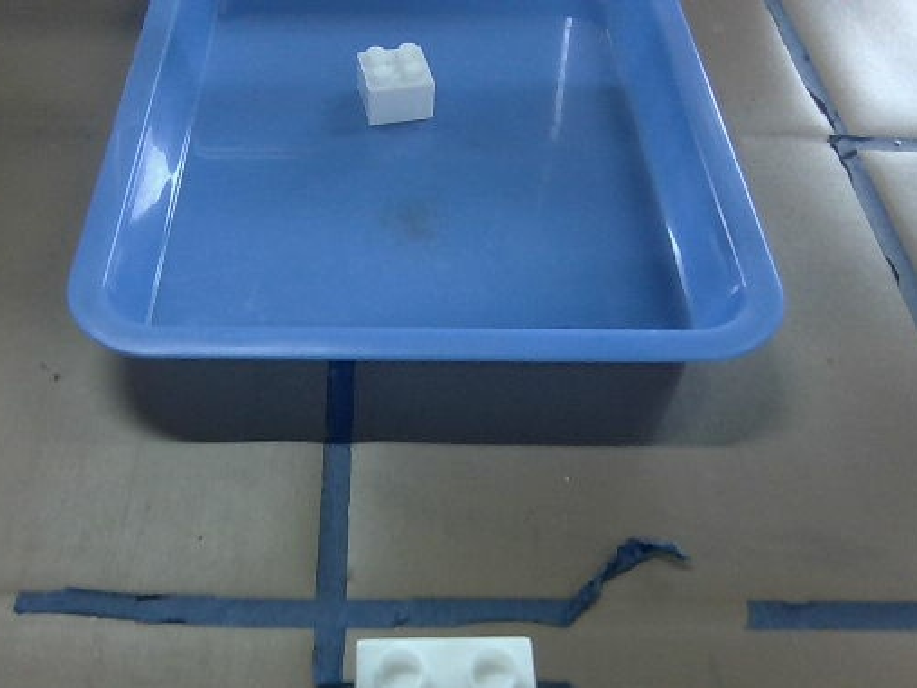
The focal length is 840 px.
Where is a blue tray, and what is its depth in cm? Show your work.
Position in the image: (565, 217)
Edge pixels: (98, 180), (742, 180)
Apparent size = 742 - 98 = 644 px
True size ≈ 26.3 cm
Depth = focal length × true size / apparent size = 840 × 26.3 / 644 = 34.3 cm
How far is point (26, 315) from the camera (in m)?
0.343
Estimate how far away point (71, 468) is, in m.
0.302
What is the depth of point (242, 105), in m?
0.422
